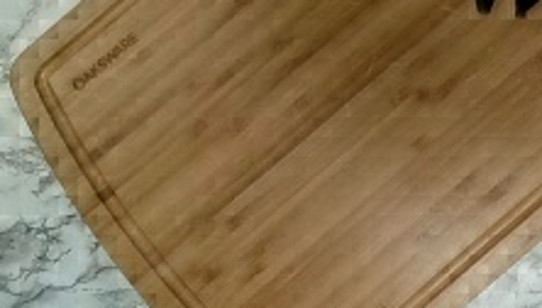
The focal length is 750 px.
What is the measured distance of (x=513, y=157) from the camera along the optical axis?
42.8 centimetres

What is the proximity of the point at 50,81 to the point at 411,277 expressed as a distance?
0.259 meters

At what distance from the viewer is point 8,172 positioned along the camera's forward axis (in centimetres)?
51.2

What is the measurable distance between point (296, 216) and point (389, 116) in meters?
0.082

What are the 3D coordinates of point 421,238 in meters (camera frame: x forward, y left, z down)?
(0.437, -0.088, 0.050)

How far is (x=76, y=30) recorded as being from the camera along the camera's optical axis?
19.79 inches

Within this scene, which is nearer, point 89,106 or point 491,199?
point 491,199

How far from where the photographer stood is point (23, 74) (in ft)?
1.673

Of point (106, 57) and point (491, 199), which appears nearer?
point (491, 199)

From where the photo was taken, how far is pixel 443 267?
43.3cm

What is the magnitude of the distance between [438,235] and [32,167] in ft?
0.861

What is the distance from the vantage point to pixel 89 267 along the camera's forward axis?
0.496 metres

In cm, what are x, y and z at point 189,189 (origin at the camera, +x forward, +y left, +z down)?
(47.2, 4.9, 2.1)

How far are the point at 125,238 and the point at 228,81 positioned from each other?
0.375 feet

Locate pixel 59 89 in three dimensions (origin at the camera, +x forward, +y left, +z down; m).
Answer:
(0.500, 0.132, -0.041)

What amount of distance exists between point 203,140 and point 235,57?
0.180 feet

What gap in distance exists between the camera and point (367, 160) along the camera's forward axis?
44.8 centimetres

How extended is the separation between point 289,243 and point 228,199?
4.6 centimetres

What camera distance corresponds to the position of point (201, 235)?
467mm

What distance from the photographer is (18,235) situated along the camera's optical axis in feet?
1.664

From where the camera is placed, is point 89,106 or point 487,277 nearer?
point 487,277
